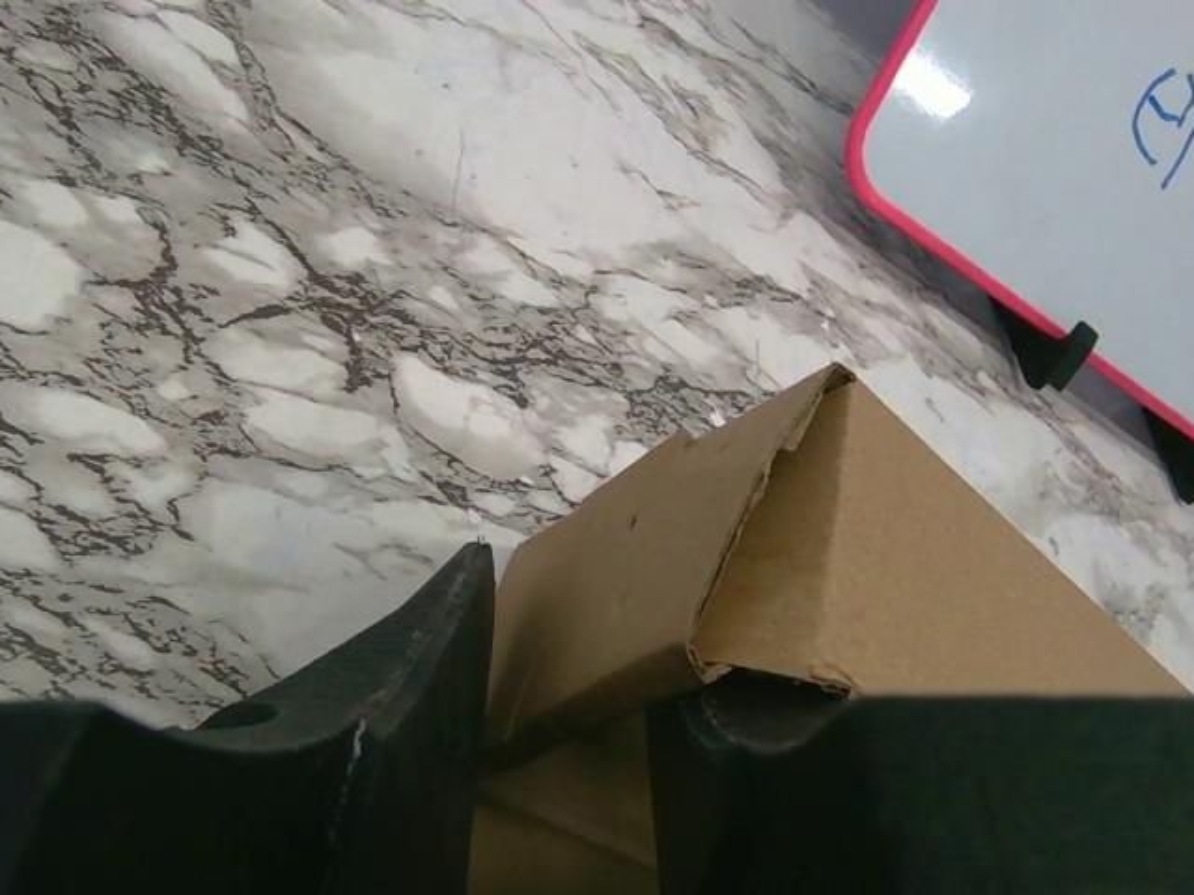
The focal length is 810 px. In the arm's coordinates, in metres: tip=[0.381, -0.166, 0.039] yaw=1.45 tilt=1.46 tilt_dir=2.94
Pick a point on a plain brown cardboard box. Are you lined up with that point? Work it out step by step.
Plain brown cardboard box: at (791, 550)
Spot straight below the gripper: (565, 558)
Offset right in the picture: about -0.007 m (as if seen from straight overhead; perspective puts the point's pixel right of the landing spot)
Offset up in the picture: about -0.024 m
Picture right, in the arm's axes = (cos(yaw), sin(yaw)) = (cos(1.45), sin(1.45)) = (0.121, 0.993)
Picture up, in the arm's axes = (-sin(yaw), cos(yaw)) = (-0.993, 0.121)
Move = offset right * picture right + offset up * picture up = -0.007 * (0.121, 0.993) + (-0.024) * (-0.993, 0.121) = (0.023, -0.010) m
New position = tip + move = (0.381, -0.166) + (0.023, -0.010) = (0.404, -0.176) m
Distance to move = sqrt(0.023^2 + (-0.010)^2) = 0.025 m
Lined up (within 0.02 m)? 0.025 >= 0.02, so no
